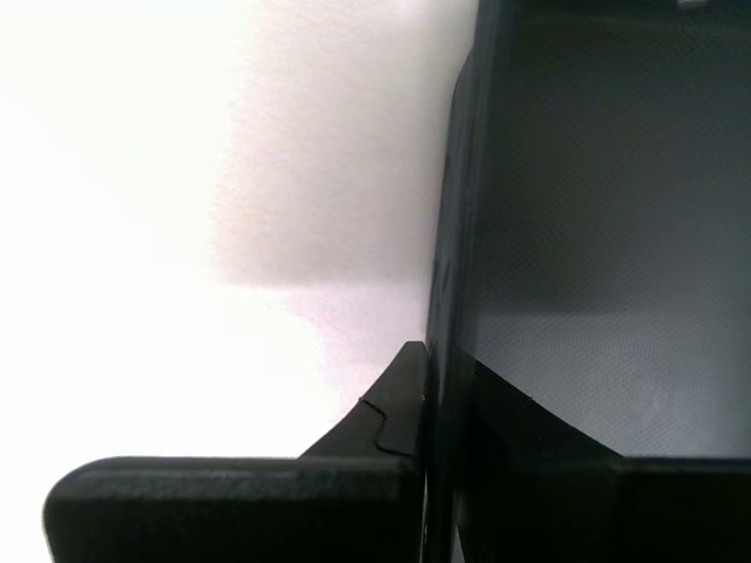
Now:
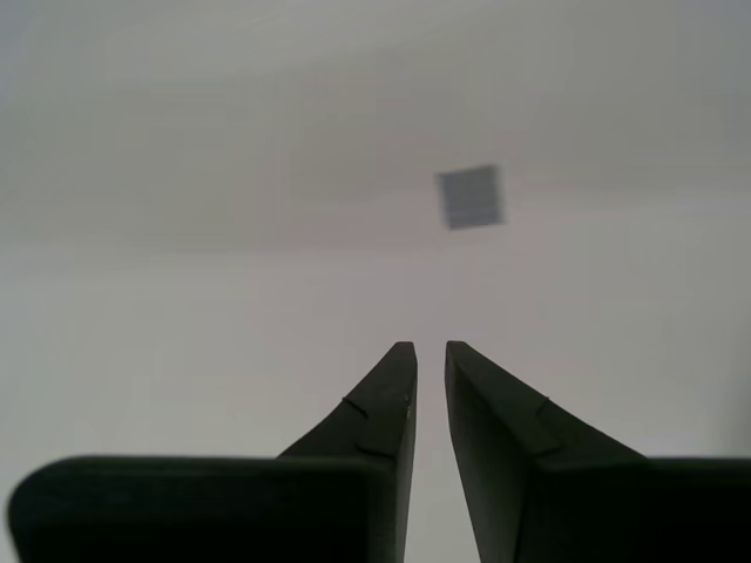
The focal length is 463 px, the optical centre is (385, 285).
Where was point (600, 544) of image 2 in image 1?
on the gripper
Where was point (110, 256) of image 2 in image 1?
out of view
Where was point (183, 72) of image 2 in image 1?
out of view
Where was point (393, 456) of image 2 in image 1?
on the gripper
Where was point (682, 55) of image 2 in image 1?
out of view
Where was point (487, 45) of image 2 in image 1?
out of view
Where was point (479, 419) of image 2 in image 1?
on the gripper
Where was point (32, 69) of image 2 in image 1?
out of view
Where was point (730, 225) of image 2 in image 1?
out of view
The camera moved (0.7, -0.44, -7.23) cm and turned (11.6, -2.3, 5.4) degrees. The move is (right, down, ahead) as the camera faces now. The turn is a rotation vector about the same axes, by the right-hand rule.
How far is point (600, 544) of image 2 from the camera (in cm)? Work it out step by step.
In image 1: it moves with the camera, so can't triangulate
Depth by eye ≈ 4.3 cm
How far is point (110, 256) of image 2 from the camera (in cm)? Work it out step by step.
In image 1: out of view, so can't triangulate
Depth by eye ≈ 19.8 cm
